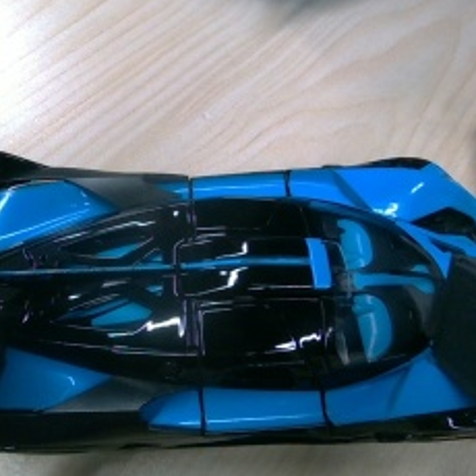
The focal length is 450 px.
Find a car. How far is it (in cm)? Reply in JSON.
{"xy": [218, 296], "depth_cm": 9.3}
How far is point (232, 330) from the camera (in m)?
0.09
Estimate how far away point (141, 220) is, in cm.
10.3
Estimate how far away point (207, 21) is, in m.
0.18
